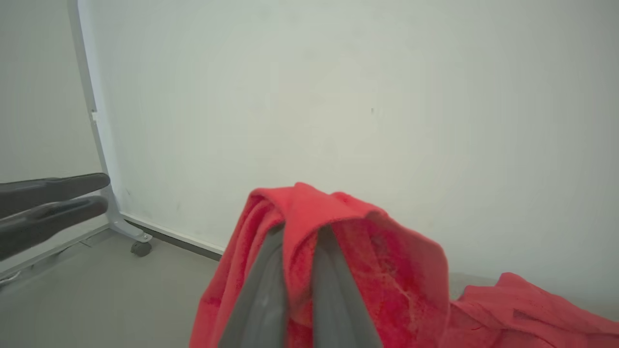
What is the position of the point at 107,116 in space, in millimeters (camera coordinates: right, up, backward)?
(-729, 277, -855)

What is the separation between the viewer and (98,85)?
0.817 m

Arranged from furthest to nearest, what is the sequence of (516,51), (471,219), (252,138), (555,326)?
(252,138) > (471,219) > (516,51) > (555,326)

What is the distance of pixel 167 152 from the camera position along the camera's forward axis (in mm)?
809

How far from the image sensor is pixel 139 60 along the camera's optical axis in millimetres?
719

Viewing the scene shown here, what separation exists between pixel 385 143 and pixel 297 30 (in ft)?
1.081

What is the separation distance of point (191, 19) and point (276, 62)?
270 millimetres

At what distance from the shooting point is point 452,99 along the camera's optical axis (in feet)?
1.569

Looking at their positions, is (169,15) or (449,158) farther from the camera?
(169,15)

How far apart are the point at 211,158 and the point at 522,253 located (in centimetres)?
87.0

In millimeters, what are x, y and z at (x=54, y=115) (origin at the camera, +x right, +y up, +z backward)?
(-792, 241, -717)

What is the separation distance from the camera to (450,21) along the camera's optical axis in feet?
1.431

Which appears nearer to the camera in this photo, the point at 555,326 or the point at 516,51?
the point at 555,326

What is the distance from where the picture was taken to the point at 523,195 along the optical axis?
0.489 meters

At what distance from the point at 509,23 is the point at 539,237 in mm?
446

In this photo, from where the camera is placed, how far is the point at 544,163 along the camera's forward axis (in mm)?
455

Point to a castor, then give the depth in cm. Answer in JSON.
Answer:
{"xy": [140, 247], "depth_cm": 89.3}

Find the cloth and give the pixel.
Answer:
[387,261]

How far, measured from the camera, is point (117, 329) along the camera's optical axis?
0.642 m
